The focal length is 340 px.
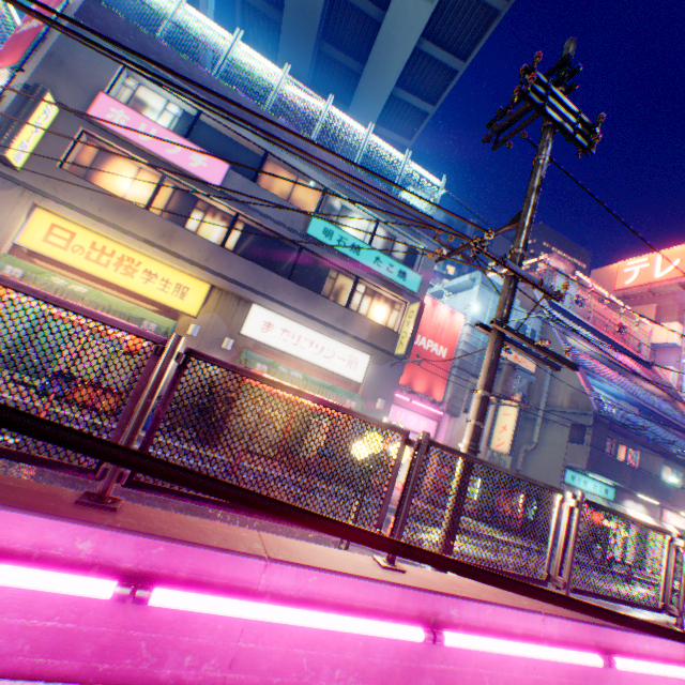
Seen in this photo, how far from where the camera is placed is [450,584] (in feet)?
10.9

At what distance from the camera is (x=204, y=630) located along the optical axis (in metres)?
2.32

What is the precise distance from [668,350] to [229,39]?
4554 centimetres

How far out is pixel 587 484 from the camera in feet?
63.2

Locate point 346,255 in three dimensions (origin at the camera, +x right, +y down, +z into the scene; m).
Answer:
(0.16, -3.74, 14.70)

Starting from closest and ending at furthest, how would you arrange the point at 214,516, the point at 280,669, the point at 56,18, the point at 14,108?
the point at 280,669
the point at 214,516
the point at 14,108
the point at 56,18

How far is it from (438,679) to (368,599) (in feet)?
3.42

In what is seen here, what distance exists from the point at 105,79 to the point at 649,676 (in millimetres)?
19216

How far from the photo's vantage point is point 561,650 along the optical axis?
10.8 ft

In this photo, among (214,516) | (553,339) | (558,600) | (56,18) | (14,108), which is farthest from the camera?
(553,339)

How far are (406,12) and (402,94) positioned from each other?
18.6ft

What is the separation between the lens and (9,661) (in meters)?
1.94

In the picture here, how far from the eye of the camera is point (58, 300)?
2.58 metres

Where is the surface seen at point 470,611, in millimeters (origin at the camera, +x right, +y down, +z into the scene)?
(1179, 2481, 3156)

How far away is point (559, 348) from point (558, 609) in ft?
70.8

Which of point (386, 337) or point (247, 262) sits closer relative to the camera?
point (247, 262)

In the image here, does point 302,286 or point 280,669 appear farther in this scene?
point 302,286

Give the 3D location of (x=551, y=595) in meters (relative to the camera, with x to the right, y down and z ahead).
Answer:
(0.69, 0.83, 1.12)

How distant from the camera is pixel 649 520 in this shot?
815 inches

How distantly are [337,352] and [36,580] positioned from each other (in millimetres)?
12642

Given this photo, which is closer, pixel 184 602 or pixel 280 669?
pixel 184 602

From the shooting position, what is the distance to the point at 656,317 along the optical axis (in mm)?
37344

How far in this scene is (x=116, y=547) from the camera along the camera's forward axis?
7.14 feet
